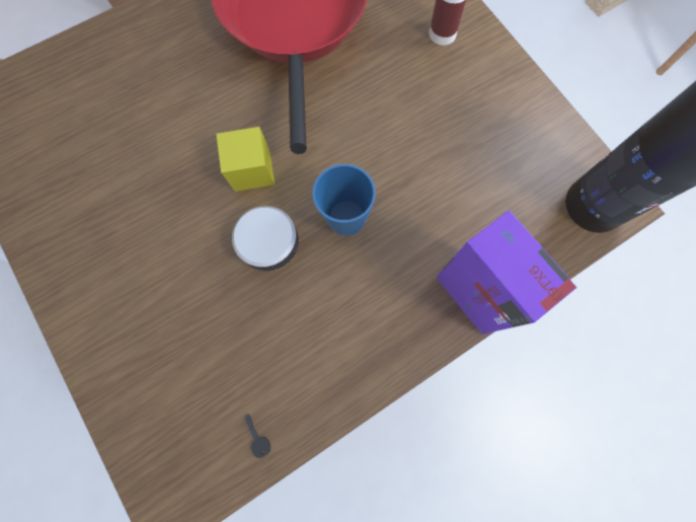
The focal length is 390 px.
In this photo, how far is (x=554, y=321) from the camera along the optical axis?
117.3cm

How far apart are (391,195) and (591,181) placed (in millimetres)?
264

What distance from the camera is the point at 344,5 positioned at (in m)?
0.65

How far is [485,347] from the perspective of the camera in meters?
1.16

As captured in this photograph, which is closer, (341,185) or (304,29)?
(341,185)

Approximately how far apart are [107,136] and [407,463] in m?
1.05

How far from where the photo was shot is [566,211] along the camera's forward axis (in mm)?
554

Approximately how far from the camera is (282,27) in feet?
2.12

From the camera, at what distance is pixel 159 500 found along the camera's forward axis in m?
0.48

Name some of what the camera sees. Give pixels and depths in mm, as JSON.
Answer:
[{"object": "can", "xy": [265, 238], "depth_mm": 522}, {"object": "box", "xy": [505, 278], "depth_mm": 366}, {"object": "cup", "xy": [344, 198], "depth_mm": 557}, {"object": "pan", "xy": [291, 19], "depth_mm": 648}]

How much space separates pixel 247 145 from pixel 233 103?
0.13m

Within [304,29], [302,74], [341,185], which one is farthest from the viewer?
[304,29]

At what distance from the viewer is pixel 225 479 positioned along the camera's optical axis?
482 millimetres

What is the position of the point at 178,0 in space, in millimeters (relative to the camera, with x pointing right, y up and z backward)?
(-276, 426, -669)

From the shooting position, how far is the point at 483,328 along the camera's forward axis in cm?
49.4

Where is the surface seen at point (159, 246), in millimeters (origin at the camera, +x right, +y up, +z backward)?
(-263, 19, -562)

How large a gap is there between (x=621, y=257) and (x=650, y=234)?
0.14 meters

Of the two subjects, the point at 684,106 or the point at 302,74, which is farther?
the point at 302,74
